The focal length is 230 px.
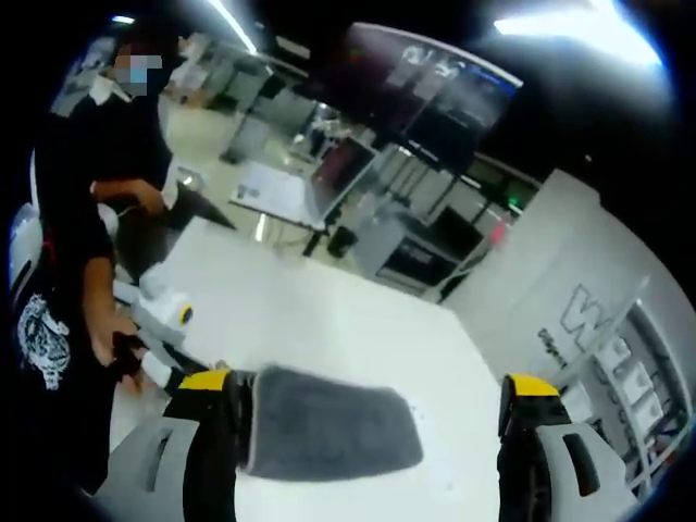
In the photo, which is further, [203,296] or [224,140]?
[224,140]

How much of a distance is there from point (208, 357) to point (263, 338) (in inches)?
4.80

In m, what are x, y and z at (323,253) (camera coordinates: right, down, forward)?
(-0.422, -0.199, 2.518)

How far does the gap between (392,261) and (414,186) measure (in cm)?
301.3

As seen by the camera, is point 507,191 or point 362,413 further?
point 507,191

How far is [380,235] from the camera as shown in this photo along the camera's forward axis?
2437 millimetres

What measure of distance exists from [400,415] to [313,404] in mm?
194

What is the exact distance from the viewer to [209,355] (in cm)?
30.4

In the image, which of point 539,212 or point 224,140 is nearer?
point 539,212

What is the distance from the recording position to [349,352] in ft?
1.675

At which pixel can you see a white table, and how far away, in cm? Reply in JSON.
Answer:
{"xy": [326, 326], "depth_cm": 53.5}

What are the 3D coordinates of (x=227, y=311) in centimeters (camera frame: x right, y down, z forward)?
(-26.3, 7.8, 39.4)

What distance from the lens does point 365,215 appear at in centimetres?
264.9

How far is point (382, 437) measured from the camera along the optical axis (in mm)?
342

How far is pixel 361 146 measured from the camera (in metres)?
0.590

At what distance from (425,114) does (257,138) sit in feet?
12.392

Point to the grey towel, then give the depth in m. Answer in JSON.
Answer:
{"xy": [332, 437], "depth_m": 0.297}

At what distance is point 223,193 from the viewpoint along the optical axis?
88.29 inches

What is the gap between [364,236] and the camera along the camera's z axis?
2.612m
